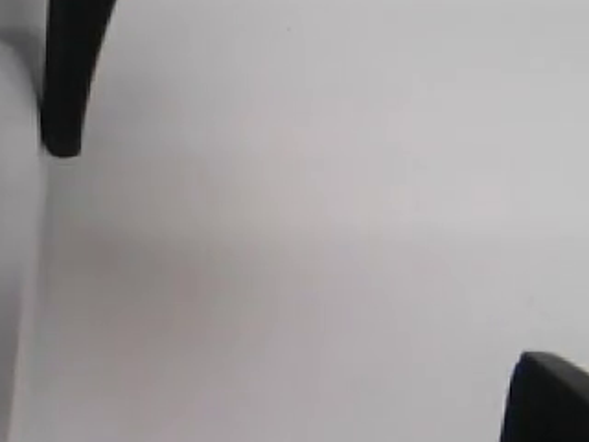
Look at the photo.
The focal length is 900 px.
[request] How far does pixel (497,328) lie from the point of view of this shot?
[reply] approx. 8.1 in
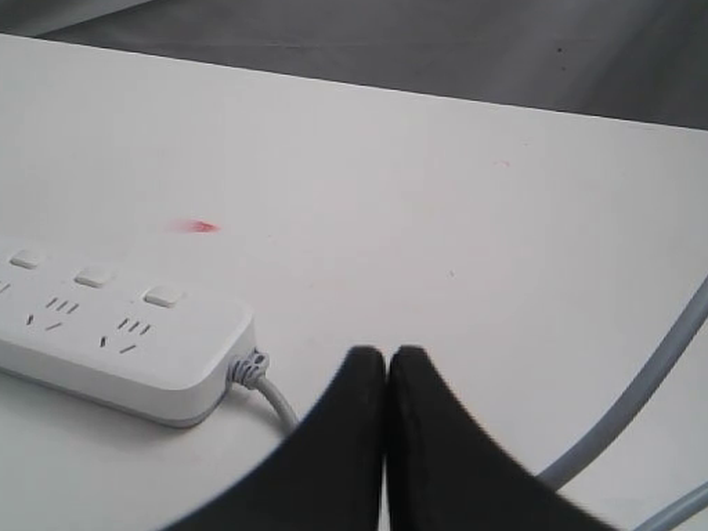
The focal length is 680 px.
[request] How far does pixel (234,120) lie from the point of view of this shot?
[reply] approx. 23.9 in
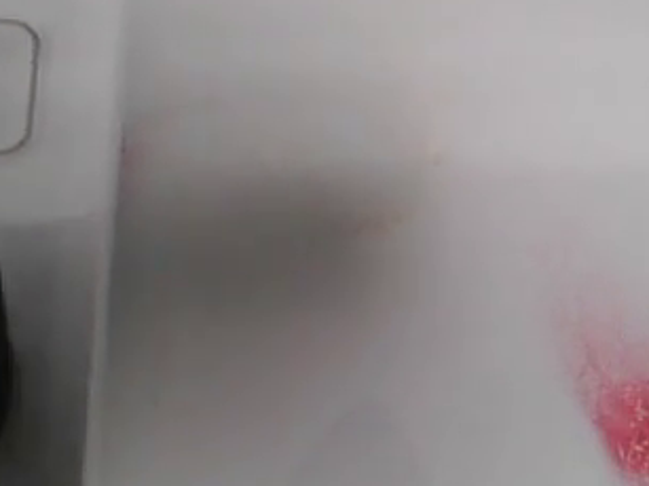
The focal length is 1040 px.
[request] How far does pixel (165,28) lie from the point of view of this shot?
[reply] approx. 6.3 in
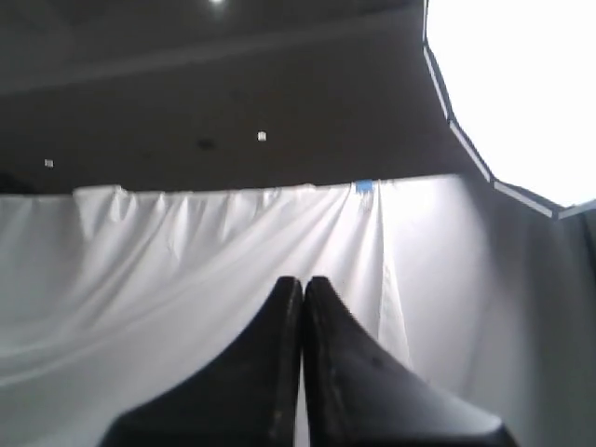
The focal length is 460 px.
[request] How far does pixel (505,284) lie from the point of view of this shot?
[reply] approx. 50.0 in
